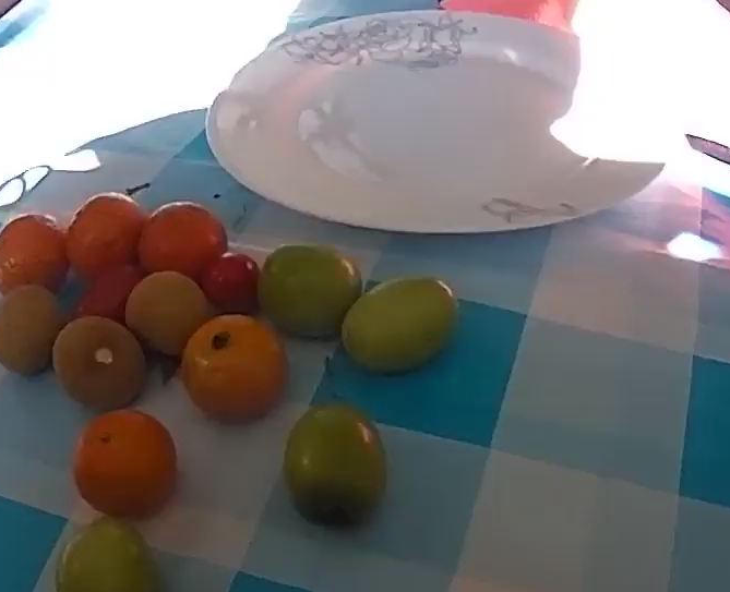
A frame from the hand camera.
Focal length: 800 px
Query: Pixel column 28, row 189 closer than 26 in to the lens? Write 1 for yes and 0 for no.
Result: 1
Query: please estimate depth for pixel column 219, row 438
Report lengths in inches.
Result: Roughly 9.3 in from the viewpoint.
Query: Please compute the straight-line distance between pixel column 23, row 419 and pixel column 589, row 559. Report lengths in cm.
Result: roughly 18.3 cm
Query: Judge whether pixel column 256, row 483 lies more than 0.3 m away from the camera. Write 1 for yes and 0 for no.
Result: 0
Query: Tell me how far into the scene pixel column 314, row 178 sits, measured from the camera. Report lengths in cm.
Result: Maybe 31.6 cm.
